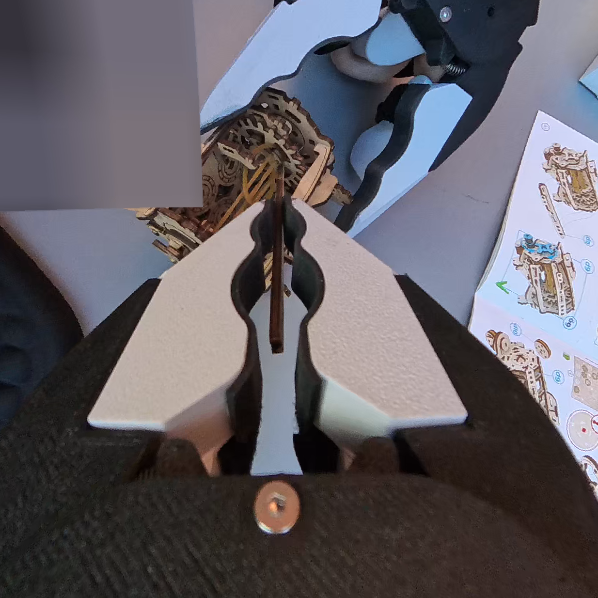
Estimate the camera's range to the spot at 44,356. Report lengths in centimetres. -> The camera is 18.4 centimetres from the spot at 44,356.
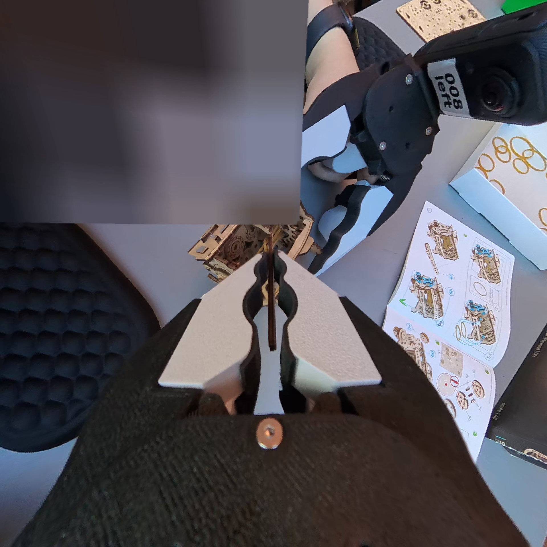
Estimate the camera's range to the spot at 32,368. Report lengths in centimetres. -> The camera is 16.3 centimetres from the spot at 32,368.
